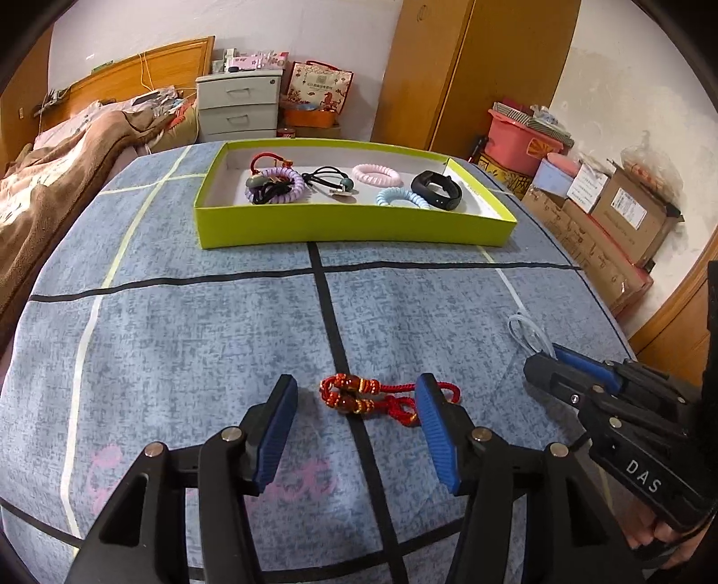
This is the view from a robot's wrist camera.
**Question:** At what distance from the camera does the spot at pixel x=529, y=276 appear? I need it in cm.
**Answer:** 22.1

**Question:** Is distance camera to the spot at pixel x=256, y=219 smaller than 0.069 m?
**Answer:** No.

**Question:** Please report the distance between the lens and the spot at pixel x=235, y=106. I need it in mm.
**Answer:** 901

